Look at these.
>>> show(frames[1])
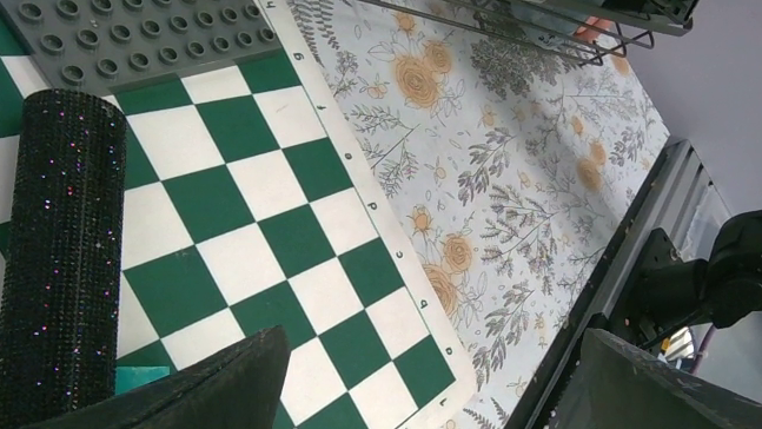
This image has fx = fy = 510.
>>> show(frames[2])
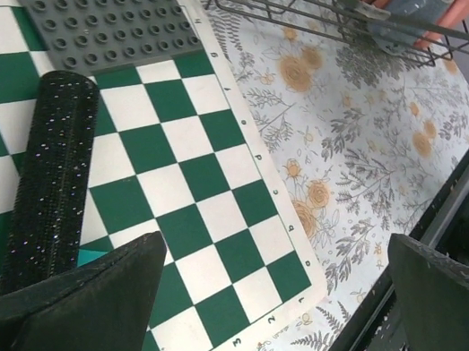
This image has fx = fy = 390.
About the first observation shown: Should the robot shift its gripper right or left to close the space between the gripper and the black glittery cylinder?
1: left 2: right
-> 1
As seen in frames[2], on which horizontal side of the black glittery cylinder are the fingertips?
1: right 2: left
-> 1
